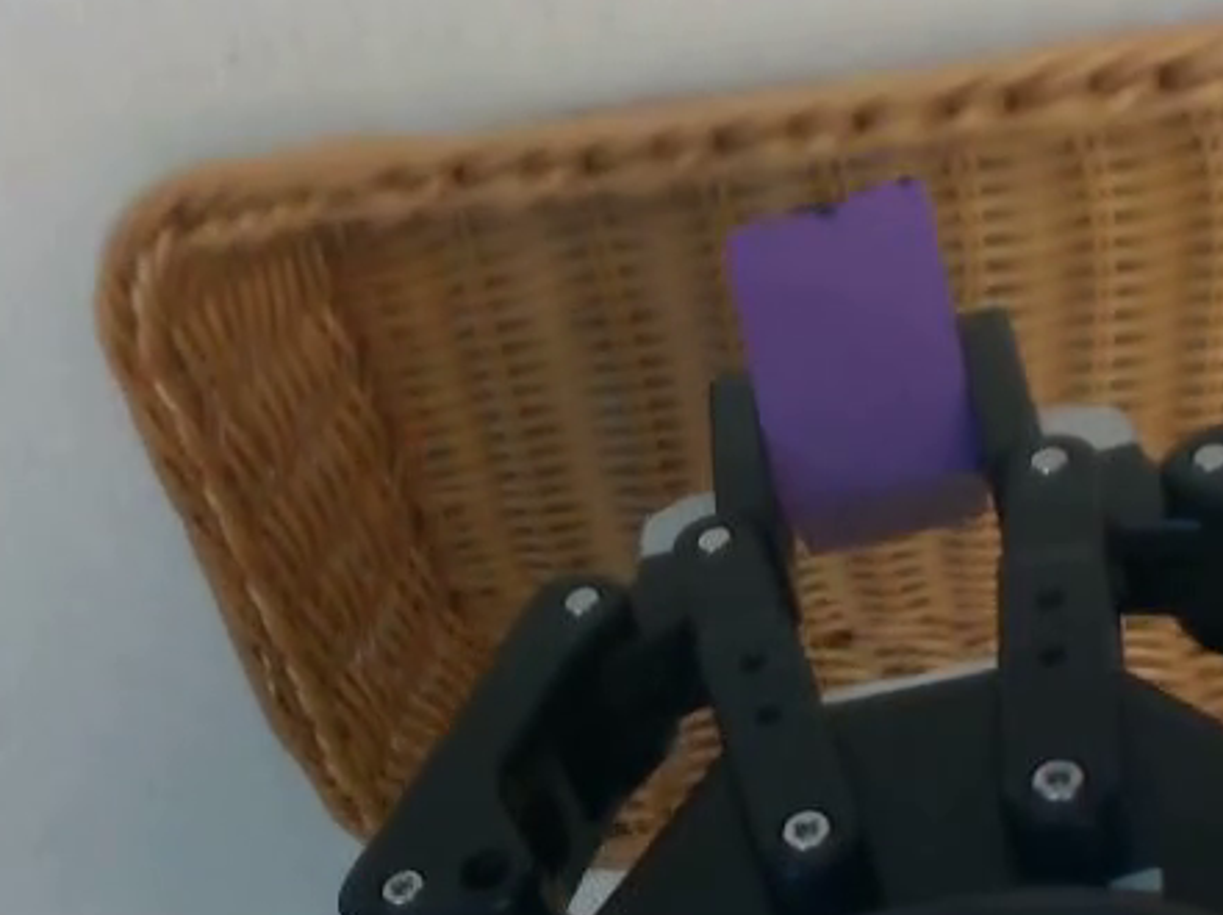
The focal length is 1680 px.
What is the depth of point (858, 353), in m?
0.20
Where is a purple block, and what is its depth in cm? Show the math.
Position in the image: (836, 298)
Endpoints: (822, 209), (897, 533)
Span in the image = sqrt((897 - 822)^2 + (533 - 209)^2) = 333 px
True span: about 4.0 cm
Distance = focal length * true span / span in the image = 1680 * 4.0 / 333 = 20.2 cm
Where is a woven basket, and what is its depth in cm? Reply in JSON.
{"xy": [381, 345], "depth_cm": 38.3}
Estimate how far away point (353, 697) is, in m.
0.40
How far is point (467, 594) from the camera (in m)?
0.43
